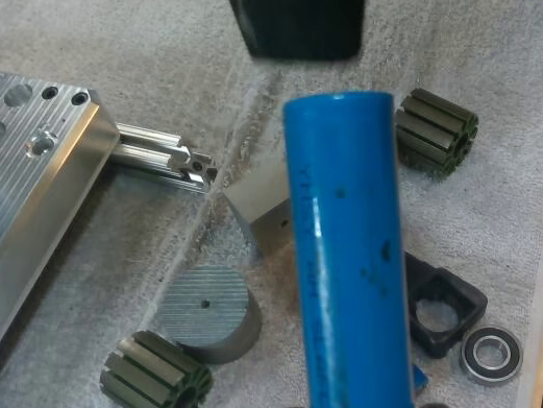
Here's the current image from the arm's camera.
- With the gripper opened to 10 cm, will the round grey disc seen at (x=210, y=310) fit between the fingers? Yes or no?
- yes
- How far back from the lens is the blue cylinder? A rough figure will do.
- The blue cylinder sits about 8 cm away.
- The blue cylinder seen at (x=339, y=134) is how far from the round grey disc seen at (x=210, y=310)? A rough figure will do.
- I get 27 cm.
